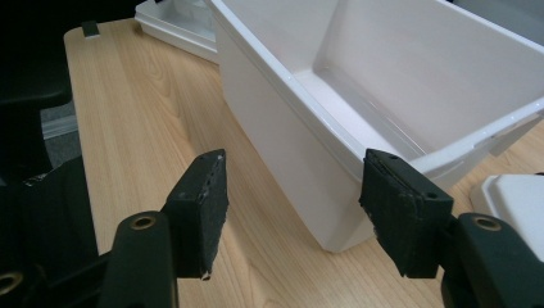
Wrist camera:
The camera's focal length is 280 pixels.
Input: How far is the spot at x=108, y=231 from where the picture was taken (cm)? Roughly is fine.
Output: 23 cm or so.
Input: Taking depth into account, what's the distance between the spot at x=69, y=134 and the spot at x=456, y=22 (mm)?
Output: About 1293 mm, straight-line.
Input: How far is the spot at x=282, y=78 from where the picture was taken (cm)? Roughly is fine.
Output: 15 cm.
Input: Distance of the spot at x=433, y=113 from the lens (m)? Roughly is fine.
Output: It's roughly 0.27 m from the lens.
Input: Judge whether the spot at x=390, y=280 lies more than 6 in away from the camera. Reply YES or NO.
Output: YES.
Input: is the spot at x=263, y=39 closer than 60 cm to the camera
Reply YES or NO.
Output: YES.
